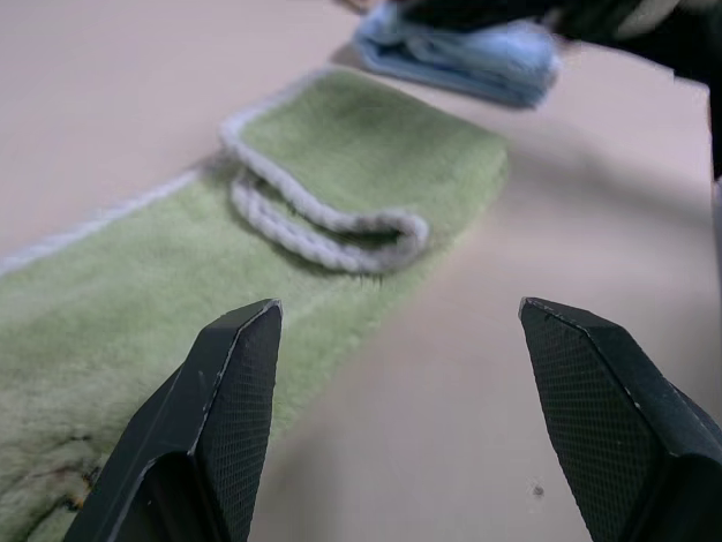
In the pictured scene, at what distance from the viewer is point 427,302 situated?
187 mm

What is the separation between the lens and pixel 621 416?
0.212ft

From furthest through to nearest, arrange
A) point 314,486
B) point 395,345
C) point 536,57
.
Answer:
point 536,57 → point 395,345 → point 314,486

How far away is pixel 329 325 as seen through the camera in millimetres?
169

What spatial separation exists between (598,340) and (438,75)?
0.35 m

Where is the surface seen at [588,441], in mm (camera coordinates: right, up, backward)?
(37, -28, -73)

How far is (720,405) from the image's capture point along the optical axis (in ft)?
0.58

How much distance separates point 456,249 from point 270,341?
0.14 meters

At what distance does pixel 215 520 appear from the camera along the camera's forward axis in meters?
0.06

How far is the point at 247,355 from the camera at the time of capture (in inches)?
3.08

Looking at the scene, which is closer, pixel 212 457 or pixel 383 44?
pixel 212 457

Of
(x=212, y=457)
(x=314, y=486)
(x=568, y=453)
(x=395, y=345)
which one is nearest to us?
(x=212, y=457)

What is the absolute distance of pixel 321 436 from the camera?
0.451 ft

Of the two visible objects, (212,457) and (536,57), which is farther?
(536,57)

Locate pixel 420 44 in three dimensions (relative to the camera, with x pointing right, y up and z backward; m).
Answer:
(0.048, 0.184, -0.369)

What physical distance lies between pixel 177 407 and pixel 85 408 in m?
0.09

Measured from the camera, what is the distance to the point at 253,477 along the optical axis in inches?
3.05

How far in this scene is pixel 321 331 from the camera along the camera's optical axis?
0.544 ft

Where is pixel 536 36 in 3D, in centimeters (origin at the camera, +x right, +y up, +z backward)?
(14.6, 19.6, -37.6)

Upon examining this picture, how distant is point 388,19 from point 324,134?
19.0cm

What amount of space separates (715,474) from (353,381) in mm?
111

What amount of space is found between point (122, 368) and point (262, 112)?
0.15 metres

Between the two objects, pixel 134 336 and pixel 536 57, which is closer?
pixel 134 336
